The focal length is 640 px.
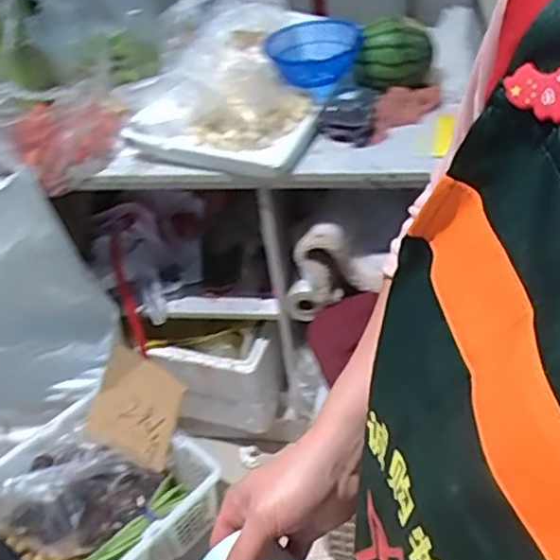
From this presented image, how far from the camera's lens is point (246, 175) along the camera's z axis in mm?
1025

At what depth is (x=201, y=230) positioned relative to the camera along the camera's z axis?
145.7 cm

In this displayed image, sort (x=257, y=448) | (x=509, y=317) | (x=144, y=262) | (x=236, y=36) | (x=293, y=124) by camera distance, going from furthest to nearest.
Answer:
(x=257, y=448) → (x=144, y=262) → (x=236, y=36) → (x=293, y=124) → (x=509, y=317)

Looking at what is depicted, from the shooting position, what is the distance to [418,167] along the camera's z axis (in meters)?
1.01

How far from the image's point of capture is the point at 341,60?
1.10 metres

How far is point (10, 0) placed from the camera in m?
1.03

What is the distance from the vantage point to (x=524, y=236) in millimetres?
242

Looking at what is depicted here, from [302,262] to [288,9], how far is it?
452mm

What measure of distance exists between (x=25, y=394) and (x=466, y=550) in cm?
120.3

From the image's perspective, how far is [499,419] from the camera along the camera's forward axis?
22.4 centimetres

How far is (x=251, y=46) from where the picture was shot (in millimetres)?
1191

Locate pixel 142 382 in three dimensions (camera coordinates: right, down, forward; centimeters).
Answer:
(-25.8, 19.3, 120.3)

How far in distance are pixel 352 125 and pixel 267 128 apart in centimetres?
14.3

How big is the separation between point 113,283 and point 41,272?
0.718 ft

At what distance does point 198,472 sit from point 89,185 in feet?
1.79

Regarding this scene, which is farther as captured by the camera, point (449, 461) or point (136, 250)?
point (136, 250)

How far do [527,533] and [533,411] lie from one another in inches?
1.63

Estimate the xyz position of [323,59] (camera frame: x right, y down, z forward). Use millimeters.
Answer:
(77, -386, 1115)

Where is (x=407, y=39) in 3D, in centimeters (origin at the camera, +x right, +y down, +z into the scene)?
(21.7, -40.9, 108.3)

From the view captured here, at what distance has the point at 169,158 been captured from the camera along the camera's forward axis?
3.485ft

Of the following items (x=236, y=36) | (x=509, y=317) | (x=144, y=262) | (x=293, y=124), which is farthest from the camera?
(x=144, y=262)

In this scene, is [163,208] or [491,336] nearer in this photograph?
[491,336]

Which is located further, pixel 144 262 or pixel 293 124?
pixel 144 262
